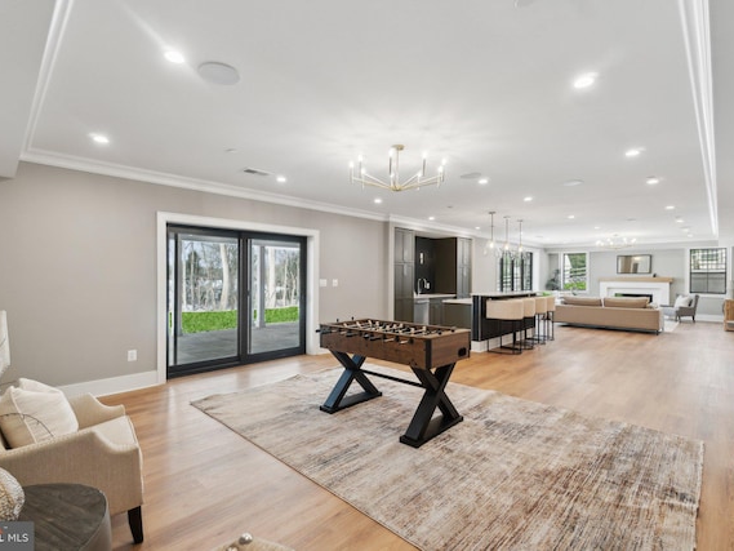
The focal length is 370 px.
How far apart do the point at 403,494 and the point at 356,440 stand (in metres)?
0.79

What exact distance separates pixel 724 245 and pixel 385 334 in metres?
13.3

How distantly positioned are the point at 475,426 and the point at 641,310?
25.6ft

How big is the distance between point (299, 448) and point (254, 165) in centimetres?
300

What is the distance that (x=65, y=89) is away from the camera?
95.9 inches

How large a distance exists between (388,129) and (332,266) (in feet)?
11.8

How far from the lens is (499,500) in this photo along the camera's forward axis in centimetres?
228

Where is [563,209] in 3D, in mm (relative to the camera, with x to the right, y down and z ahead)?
(3625, -1217, 7005)

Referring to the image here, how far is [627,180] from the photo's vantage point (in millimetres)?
4827

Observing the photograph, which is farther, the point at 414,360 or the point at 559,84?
the point at 414,360

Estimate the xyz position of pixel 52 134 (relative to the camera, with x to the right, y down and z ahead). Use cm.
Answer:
(-278, -124, 321)

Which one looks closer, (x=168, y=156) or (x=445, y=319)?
(x=168, y=156)

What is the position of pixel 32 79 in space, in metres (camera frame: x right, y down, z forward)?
(-1.68, -0.98, 1.83)

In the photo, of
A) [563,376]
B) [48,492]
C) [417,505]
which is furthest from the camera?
[563,376]

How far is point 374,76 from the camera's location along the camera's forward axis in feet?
7.62

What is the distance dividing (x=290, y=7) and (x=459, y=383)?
167 inches

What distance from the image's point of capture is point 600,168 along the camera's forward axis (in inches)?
170

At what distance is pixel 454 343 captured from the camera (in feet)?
10.4

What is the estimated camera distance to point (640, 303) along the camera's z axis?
9032 millimetres

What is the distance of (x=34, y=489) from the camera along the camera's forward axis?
1.36 m

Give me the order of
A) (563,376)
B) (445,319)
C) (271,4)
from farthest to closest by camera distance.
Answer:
(445,319) → (563,376) → (271,4)

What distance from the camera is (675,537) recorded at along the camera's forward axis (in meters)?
1.98
